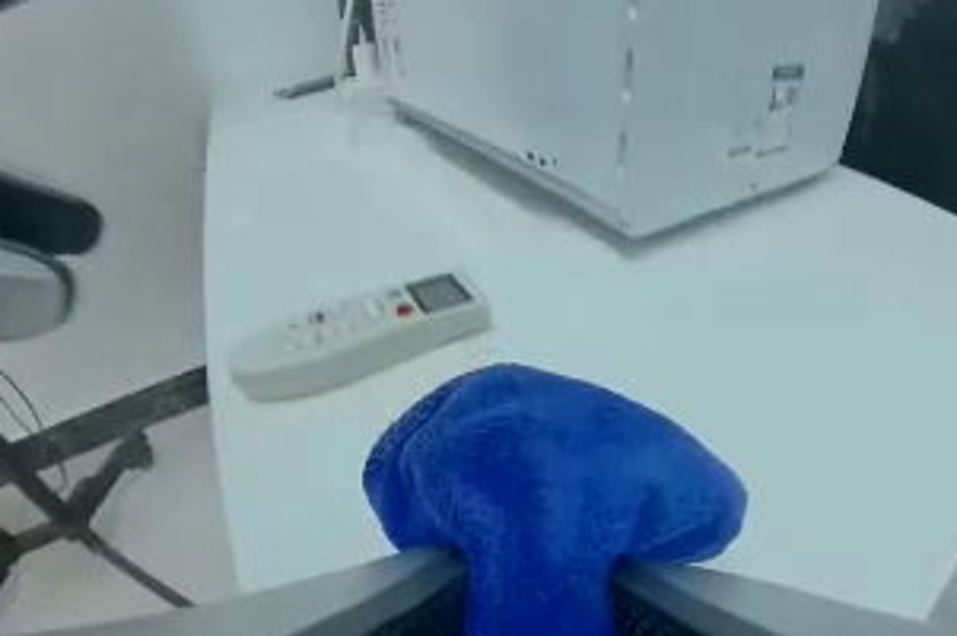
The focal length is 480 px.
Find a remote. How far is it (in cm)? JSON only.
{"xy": [354, 329], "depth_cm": 22.1}
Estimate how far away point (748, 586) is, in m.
0.077
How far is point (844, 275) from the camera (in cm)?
30.0
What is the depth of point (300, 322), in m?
0.223
